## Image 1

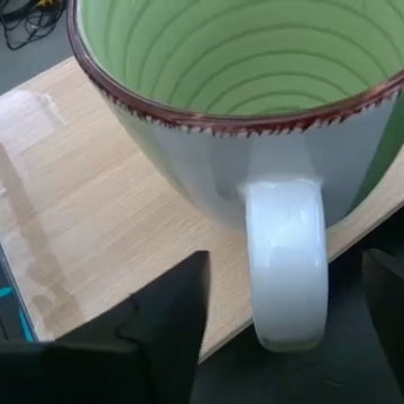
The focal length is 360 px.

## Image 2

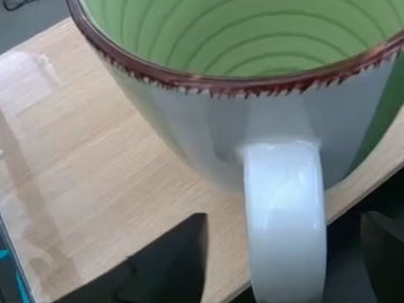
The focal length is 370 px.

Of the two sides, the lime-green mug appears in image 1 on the right.
